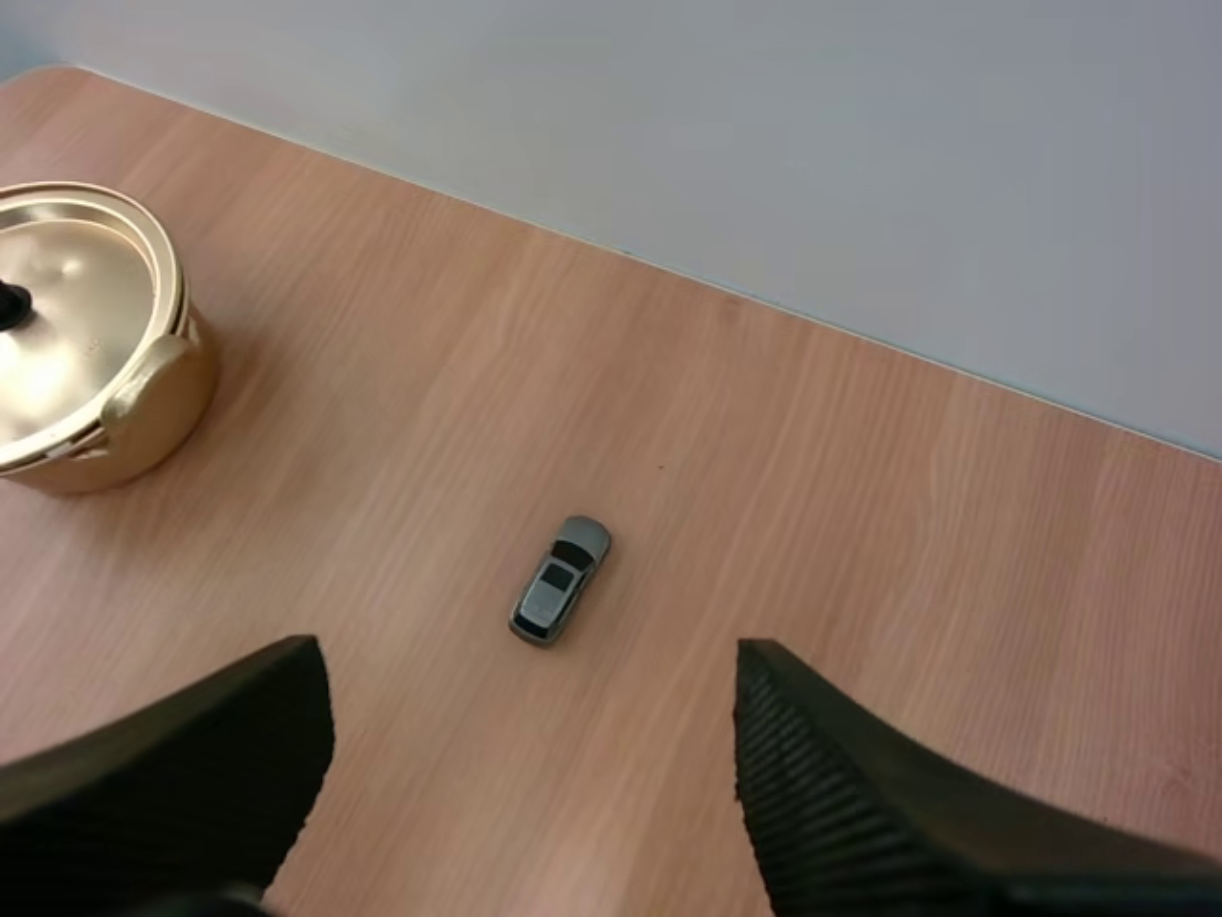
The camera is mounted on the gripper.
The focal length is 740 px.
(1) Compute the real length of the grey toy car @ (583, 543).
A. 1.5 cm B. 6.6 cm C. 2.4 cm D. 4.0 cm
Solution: B
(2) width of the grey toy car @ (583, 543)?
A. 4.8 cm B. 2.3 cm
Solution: B
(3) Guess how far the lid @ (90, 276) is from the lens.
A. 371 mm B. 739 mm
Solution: A
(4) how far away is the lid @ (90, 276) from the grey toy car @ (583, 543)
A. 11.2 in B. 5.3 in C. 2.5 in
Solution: A
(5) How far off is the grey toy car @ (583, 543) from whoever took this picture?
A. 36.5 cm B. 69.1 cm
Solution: A
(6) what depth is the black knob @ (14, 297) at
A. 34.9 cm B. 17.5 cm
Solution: A
